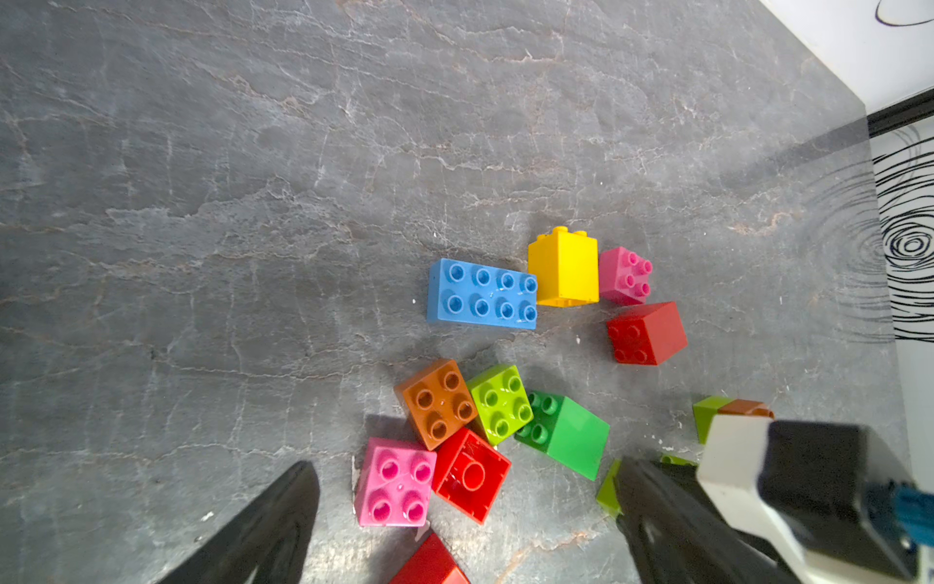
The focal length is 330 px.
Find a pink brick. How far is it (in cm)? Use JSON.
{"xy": [395, 483], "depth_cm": 15.2}
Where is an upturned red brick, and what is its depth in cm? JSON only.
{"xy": [470, 475], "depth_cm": 17.0}
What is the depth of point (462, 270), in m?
0.176
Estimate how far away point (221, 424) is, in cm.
14.4
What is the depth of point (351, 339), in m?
0.170
